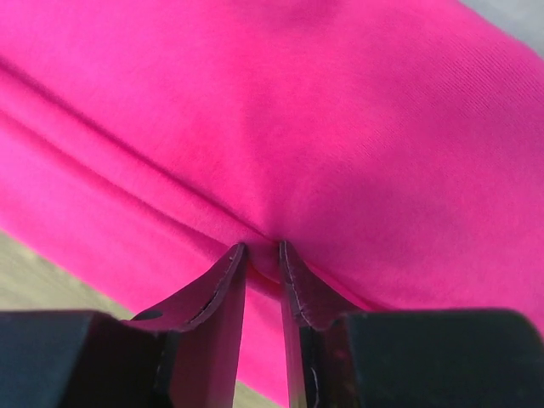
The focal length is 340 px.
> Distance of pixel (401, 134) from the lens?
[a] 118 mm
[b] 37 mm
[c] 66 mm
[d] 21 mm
[a]
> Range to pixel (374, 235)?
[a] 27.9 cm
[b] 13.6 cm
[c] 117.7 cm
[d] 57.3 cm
[b]
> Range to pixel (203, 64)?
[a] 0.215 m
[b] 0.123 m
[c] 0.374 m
[b]
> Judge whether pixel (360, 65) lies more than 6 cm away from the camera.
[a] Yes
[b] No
[a]
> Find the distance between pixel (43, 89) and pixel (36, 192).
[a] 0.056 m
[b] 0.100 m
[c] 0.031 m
[a]
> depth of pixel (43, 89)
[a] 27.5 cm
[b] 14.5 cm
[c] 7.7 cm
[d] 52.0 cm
[b]
